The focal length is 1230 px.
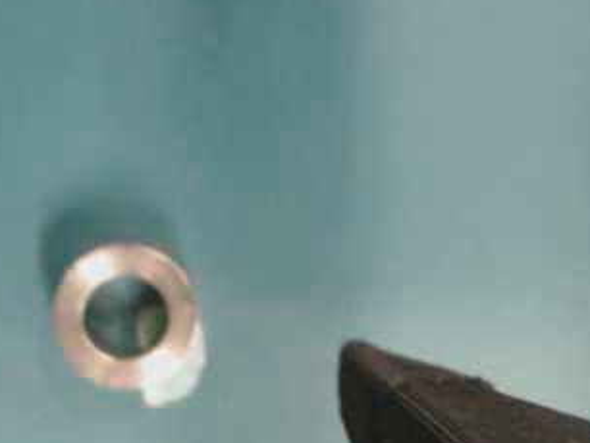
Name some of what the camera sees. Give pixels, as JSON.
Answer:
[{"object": "tiny silvery metal ring", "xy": [126, 314]}]

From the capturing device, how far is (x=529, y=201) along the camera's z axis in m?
0.205

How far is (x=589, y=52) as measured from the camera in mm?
202

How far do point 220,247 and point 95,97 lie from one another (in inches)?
1.24

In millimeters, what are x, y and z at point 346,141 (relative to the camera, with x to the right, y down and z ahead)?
(8, -13, 200)

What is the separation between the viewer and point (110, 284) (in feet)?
0.659

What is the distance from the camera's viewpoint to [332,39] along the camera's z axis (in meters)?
0.198

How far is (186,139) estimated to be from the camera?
0.197 meters

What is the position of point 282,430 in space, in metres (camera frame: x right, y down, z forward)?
(-0.002, 0.035, 0.206)

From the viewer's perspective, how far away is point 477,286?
0.206 meters

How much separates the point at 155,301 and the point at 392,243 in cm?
4.0

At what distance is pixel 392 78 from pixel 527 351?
51 millimetres

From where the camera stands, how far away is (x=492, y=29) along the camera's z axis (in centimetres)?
20.0

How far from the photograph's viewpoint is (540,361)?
20.9 cm

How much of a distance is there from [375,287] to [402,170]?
0.020 m
